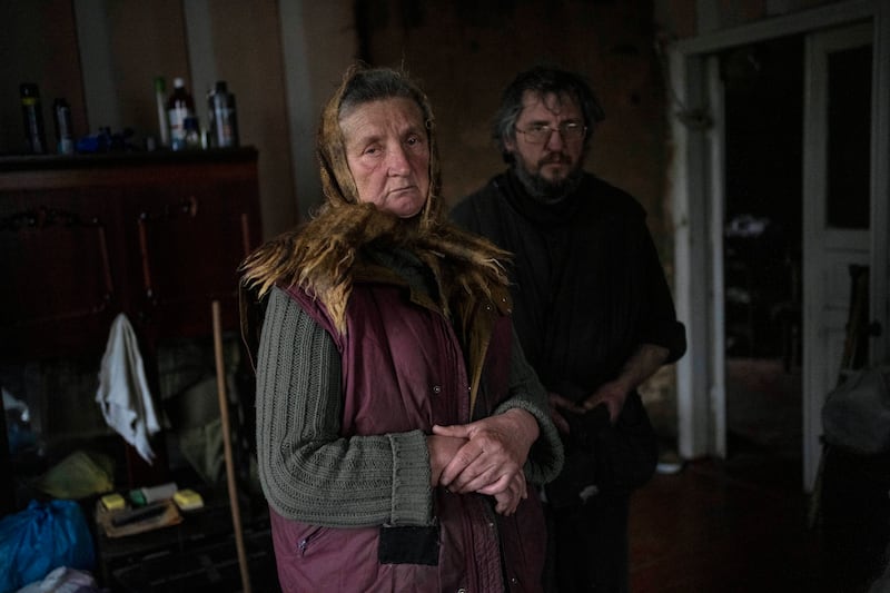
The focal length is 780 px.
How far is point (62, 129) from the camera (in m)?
2.78
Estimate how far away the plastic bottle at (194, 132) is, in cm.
295.7
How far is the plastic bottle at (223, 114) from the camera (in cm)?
297.7
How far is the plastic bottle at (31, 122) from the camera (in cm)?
272.1
